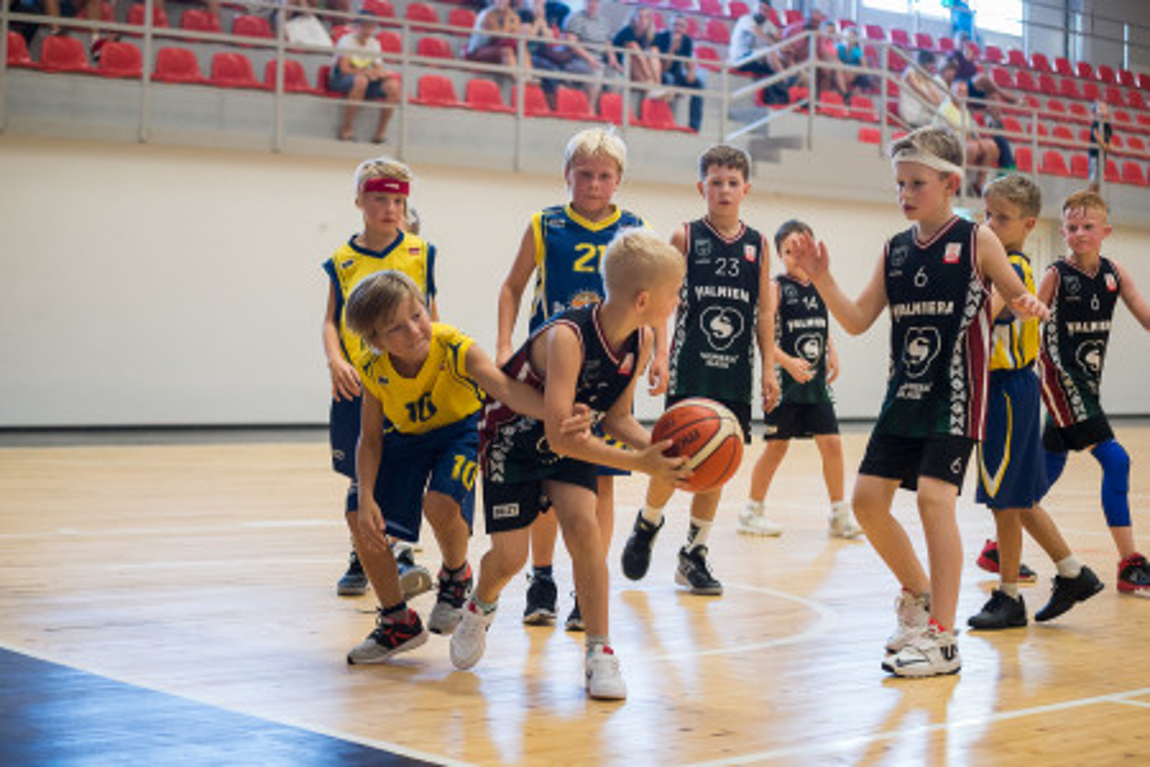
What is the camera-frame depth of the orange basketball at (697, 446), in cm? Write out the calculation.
Edge pixels: (697, 398), (697, 493)
Real size parallel to the image plane ≈ 24.3 cm
Size in pixels = 493 - 398 = 95 px
Focal length ≈ 1480 px
Depth = focal length · real size / size in pixels = 1480 · 24.3 / 95 = 378.6 cm
